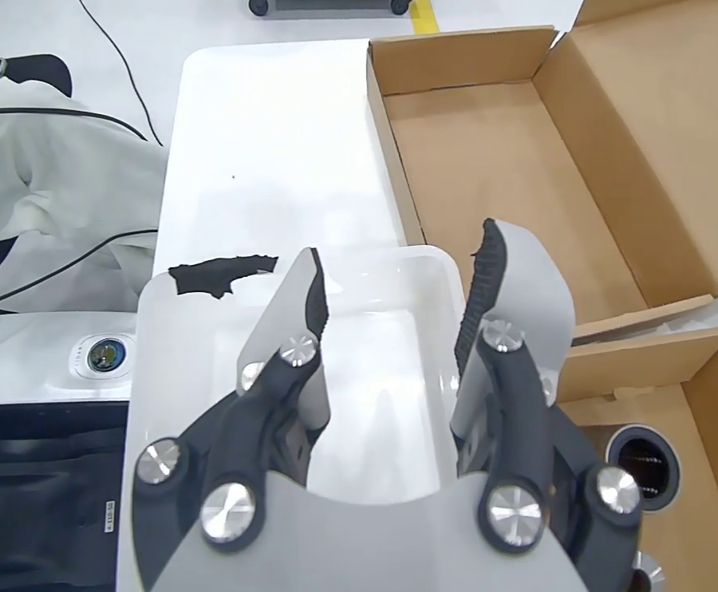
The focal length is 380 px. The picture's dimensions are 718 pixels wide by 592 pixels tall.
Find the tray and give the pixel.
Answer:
[403, 261]

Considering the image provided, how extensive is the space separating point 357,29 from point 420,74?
111.4 cm

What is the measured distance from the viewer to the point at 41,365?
546mm

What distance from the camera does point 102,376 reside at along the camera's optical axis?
1.768 feet

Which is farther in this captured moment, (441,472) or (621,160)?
(621,160)

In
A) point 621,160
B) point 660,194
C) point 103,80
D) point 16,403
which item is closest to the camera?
point 660,194

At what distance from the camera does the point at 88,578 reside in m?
0.538

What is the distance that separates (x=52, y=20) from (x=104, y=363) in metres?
1.450

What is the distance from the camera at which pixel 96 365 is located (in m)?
0.541

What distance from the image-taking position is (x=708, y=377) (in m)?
0.269

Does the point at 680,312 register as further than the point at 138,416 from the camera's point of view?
Yes

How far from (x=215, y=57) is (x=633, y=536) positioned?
1.765ft

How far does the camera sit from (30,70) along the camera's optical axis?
66.1 cm

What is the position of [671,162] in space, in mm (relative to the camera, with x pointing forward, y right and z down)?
(286, 268, -113)

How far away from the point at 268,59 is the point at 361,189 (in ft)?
0.708

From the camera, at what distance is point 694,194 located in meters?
0.276

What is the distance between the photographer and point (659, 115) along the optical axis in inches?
11.77

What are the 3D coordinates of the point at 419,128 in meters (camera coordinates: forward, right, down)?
(0.386, 0.062, -0.179)
